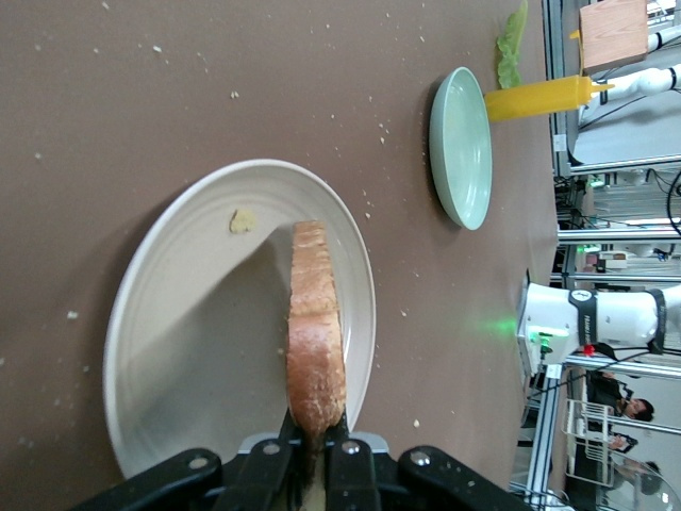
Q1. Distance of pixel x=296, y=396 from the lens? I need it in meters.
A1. Its depth is about 0.124 meters.

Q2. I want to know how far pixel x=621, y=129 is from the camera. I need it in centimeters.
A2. Close to 222.6 centimeters.

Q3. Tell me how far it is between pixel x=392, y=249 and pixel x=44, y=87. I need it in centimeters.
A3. Around 29.3 centimeters, point to point.

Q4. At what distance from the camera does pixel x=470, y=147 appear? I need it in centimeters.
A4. It's about 56.7 centimeters away.

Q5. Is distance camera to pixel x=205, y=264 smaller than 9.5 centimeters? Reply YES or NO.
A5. NO

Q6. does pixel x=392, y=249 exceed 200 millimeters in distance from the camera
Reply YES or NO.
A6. YES

